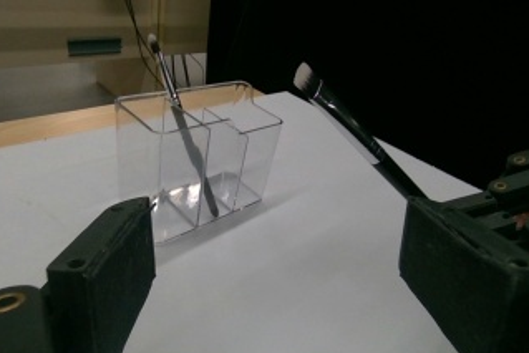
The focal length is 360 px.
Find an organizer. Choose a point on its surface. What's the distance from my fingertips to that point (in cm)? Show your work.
Where the fingertips would meet: pixel (271, 222), depth: about 11.4 cm
Organizer: pixel (194, 149), depth: about 25.4 cm
Ahead = object depth - fingertip depth = 25.4 - 11.4 = 14.0 cm
Right of the fingertips: about -4.2 cm
Down from the fingertips: about -4.2 cm
Total distance = sqrt(ahead^2 + right^2 + down^2) = sqrt(14.0^2 + (-4.2)^2 + (-4.2)^2) = 15.2 cm
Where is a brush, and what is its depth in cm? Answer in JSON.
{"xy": [309, 85], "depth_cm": 11.9}
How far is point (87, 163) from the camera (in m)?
0.36
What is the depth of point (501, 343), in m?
0.07
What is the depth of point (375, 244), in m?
0.33
